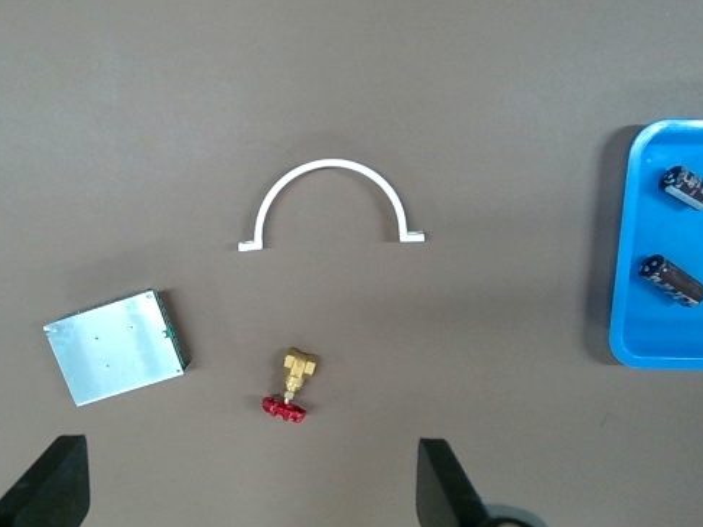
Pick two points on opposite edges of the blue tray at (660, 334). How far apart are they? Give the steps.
True size ≈ 26.2 cm
Opposite edges: (677, 120), (677, 367)
Size in pixels = 367 - 120 = 247 px
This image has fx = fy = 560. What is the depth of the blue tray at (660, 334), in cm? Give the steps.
Distance from the camera = focal length · true size / size in pixels = 560 · 26.2 / 247 = 59.4 cm
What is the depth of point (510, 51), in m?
0.582
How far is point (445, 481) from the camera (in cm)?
12.5
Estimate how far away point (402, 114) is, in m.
0.595
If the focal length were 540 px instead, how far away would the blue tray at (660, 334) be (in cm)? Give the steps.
Distance from the camera = focal length · true size / size in pixels = 540 · 26.2 / 247 = 57.3 cm
